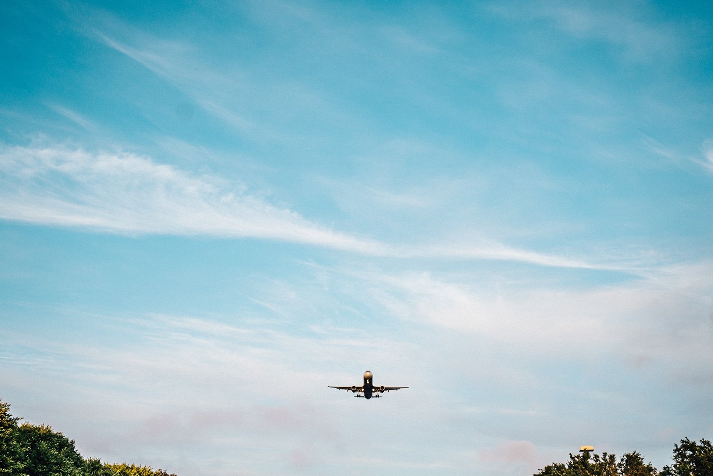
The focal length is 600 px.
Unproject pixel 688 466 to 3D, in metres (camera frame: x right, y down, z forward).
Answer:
(26.04, 17.88, 46.54)

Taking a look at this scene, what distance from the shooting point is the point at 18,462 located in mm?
38691

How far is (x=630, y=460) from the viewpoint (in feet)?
198

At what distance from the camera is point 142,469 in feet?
206

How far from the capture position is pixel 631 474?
58.8 m

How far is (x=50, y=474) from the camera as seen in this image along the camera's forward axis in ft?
140

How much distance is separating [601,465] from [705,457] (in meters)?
15.4

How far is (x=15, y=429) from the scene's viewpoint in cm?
4242

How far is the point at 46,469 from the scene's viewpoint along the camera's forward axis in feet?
140

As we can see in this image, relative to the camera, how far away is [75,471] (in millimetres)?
45765

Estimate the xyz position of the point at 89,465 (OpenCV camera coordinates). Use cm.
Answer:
(-2302, 1962, 5148)

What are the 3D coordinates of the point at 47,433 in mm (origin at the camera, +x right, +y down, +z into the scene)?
(-29128, 18467, 56548)

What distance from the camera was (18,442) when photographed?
4196cm
